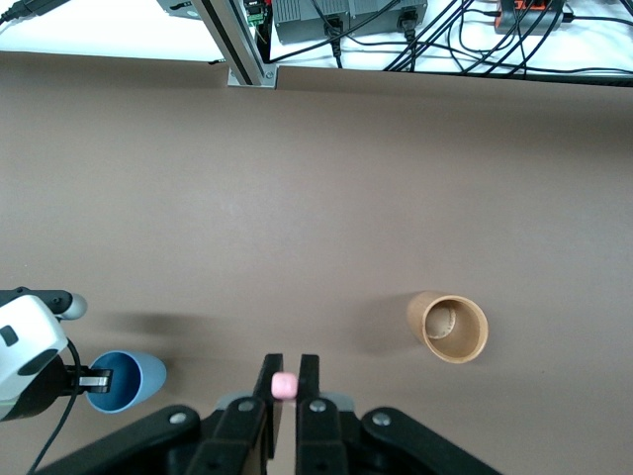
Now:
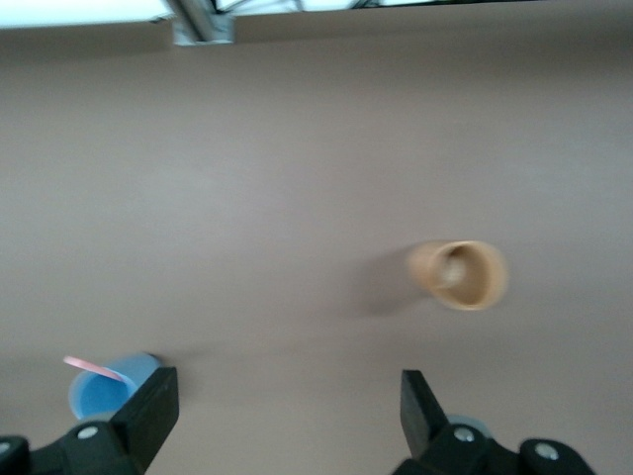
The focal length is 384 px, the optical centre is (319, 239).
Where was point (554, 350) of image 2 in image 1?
[540, 418]
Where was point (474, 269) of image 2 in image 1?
[462, 324]
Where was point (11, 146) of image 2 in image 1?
[73, 153]
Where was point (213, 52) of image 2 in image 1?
[256, 94]
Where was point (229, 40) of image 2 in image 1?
[272, 85]
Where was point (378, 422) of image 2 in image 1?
hidden
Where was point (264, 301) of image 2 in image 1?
[266, 323]
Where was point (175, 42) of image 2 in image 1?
[226, 82]
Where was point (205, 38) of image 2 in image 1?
[251, 81]
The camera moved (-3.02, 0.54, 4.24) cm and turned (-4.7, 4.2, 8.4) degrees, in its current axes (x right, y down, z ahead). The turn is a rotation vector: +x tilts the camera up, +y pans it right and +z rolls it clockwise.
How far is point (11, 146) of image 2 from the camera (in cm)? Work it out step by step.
Same point in image 1: (73, 153)
Lens distortion: small
Corrected for the turn = (73, 153) rotated by (4.7, -4.2, -8.4) degrees = (13, 156)
Parallax in y = 156 − 146 = 10 px
Pixels from centre = 156 − 239 = -83 px
Depth = (focal length × move down − pixels from centre × move ahead) / parallax = (384 × 0.54 − (-83) × 4.24) / 10 = (207.36 − (-351.92)) / 10 = 559.28 / 10 = 55.9 cm
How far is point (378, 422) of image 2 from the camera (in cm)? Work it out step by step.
Same point in image 1: hidden, so can't triangulate
Depth ≈ 57.4 cm
